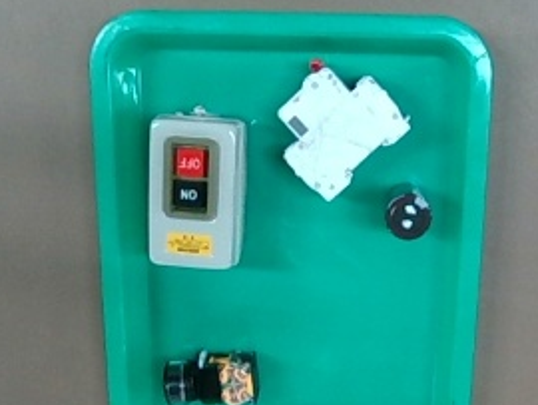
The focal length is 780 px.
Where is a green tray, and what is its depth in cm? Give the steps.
Location: (355, 318)
Opposite edges: (99, 242), (480, 252)
Size in pixels = √((480 - 99)² + (252 - 242)²) = 381 px
Physical size ≈ 26.3 cm
Distance = focal length × physical size / size in pixels = 780 × 26.3 / 381 = 53.8 cm
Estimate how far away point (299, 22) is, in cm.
49.9
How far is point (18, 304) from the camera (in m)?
0.585
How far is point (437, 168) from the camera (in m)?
0.538
